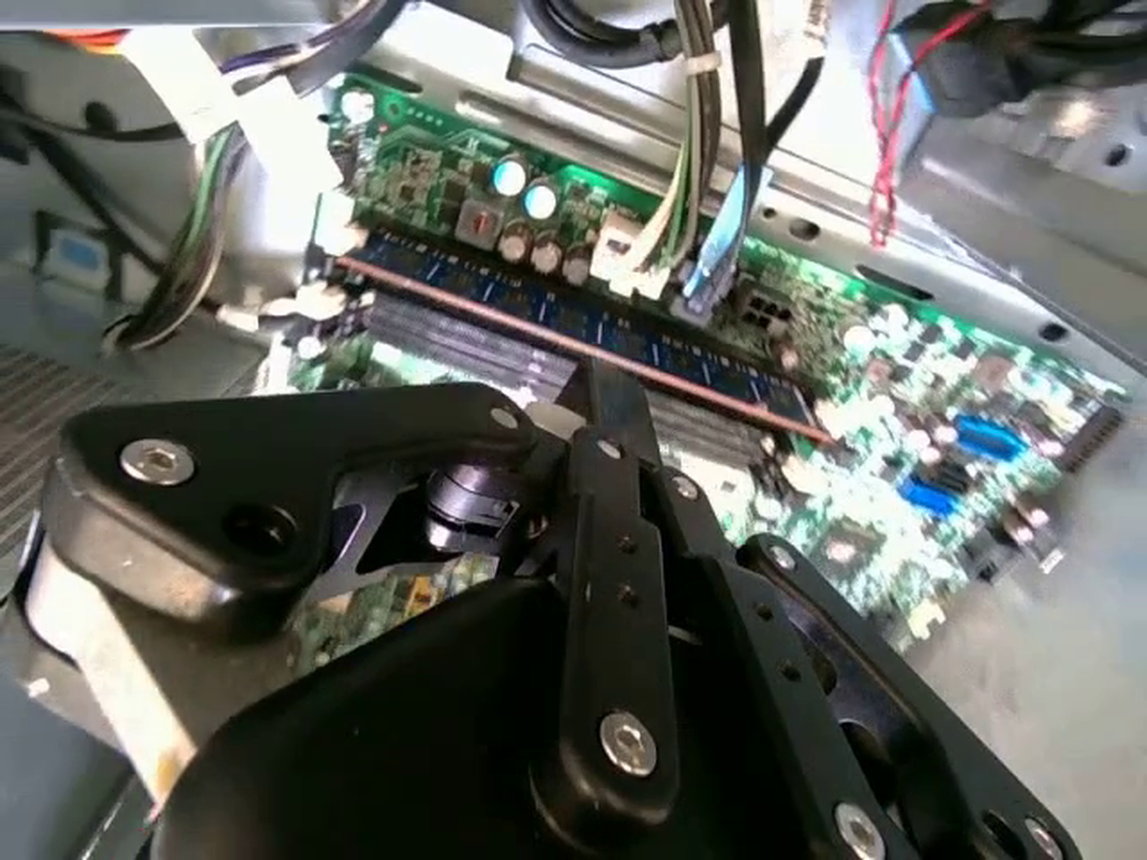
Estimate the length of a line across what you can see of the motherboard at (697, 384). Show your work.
Physical size ≈ 24.2 cm
Endpoints: (315, 227), (1056, 532)
Size in the image = √((1056 − 315)² + (532 − 227)²) = 801 px
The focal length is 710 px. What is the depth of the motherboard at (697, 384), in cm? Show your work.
Depth = focal length × physical size ÷ size in the image = 710 × 24.2 ÷ 801 = 21.5 cm
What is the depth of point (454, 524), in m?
0.107
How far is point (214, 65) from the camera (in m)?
0.152
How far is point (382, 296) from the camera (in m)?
0.202
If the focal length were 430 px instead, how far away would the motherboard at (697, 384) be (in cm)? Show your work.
Depth = focal length × physical size ÷ size in the image = 430 × 24.2 ÷ 801 = 13.0 cm
